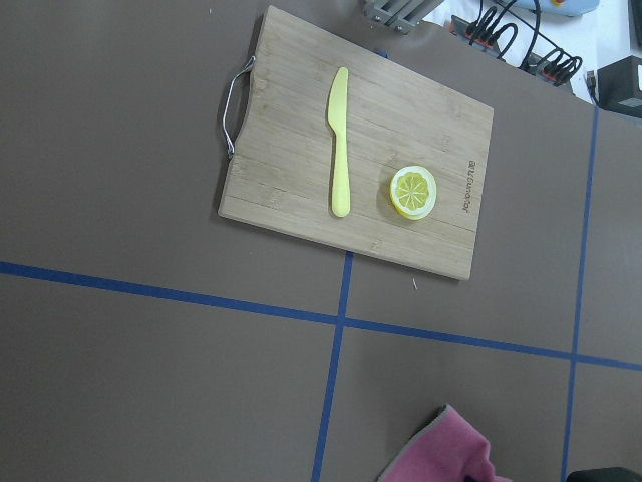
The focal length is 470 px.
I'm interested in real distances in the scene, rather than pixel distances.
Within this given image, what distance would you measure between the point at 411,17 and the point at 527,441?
1.906ft

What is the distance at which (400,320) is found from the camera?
0.57 m

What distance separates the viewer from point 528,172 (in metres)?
0.68

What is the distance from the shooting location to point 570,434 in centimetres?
67.7

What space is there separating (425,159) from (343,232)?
151 mm

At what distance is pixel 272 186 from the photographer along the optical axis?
0.50m

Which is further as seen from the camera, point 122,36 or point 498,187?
point 498,187

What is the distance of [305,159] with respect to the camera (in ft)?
1.69

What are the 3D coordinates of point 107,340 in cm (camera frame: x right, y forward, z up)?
(-20.0, 43.7, -9.1)

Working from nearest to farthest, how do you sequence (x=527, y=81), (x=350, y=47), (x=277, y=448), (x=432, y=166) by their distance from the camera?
(x=277, y=448), (x=350, y=47), (x=432, y=166), (x=527, y=81)

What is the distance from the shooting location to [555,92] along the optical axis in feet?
2.34

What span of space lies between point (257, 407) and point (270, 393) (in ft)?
0.06

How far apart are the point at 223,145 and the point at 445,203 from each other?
28.5 centimetres

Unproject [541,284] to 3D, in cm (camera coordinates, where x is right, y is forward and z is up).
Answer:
(31.7, 67.3, -5.9)

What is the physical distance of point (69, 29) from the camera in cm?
44.1

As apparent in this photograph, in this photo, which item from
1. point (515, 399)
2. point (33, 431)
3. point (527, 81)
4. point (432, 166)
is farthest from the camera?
point (527, 81)

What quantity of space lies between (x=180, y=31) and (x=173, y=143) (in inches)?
4.66

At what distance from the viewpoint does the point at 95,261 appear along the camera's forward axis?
1.434ft

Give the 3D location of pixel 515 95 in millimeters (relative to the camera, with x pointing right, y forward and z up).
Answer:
(281, 678, 215)

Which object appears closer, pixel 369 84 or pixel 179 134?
pixel 179 134

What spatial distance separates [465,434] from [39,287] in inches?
19.95

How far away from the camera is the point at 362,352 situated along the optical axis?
0.55 meters
